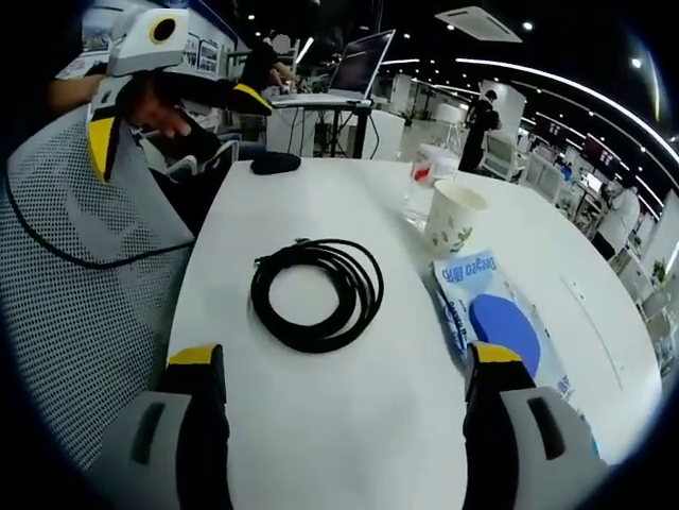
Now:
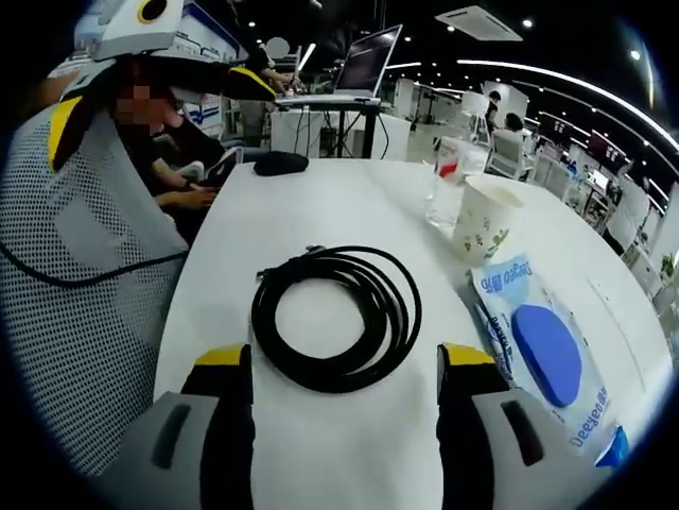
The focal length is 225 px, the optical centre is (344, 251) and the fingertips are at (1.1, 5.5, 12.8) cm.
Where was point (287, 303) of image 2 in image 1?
[279, 284]
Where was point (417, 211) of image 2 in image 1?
[396, 209]
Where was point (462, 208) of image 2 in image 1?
[431, 208]
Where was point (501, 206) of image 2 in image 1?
[463, 208]
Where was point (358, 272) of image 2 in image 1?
[336, 260]
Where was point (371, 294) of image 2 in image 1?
[346, 278]
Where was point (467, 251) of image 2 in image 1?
[434, 245]
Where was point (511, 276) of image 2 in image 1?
[473, 269]
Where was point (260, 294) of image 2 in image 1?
[257, 277]
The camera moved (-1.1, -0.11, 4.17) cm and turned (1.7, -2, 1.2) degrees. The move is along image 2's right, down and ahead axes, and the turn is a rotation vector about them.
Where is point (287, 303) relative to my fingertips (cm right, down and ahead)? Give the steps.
Same point in image 1: (279, 284)
Lens distortion: too large to triangulate
Estimated depth ≈ 16.2 cm
Right of the camera ≈ -4.2 cm
Down from the camera ≈ 3.9 cm
Offset = (right, down, depth) − fingertips = (-4.2, 3.9, 16.2) − (1.1, 5.5, 12.8) = (-5.3, -1.6, 3.4) cm
Is that point where the fingertips would close? no
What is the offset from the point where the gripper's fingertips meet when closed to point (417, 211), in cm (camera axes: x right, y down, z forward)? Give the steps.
Same point in image 1: (396, 209)
Lens distortion: too large to triangulate
Estimated depth ≈ 29.9 cm
Right of the camera ≈ 10.2 cm
Down from the camera ≈ -5.5 cm
Offset = (right, down, depth) − fingertips = (10.2, -5.5, 29.9) − (1.1, 5.5, 12.8) = (9.1, -11.0, 17.1) cm
Is that point where the fingertips would close? no
